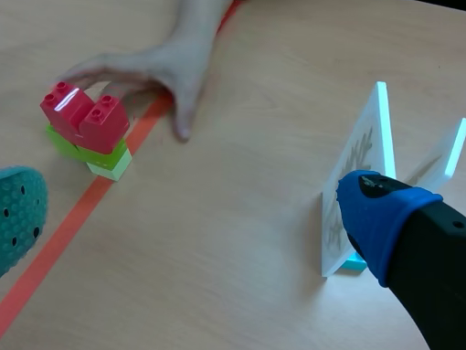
What's the actual width across the red block at (91, 125)?
A) 2 centimetres
B) 4 centimetres
C) 3 centimetres

B

What's the spatial distance between the card at (368, 151) and the red block at (91, 125)?
A) 22 centimetres
B) 12 centimetres
C) 39 centimetres

A

Need the red block at (91, 125)'s length.
A) 4 centimetres
B) 8 centimetres

B

Who's closer to the camera, the red block at (91, 125) or the card at (368, 151)?
A) the card
B) the red block

A

